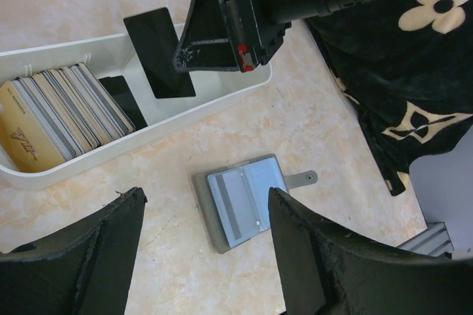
Suppose someone pokes the black credit card at (x=149, y=26) so it slides right in the picture; does it go away from the centre or toward the centre of the frame?
toward the centre
Tapping the black credit card at (x=149, y=26) on its right edge sends it which way, away from the centre or toward the centre of the image?
away from the centre
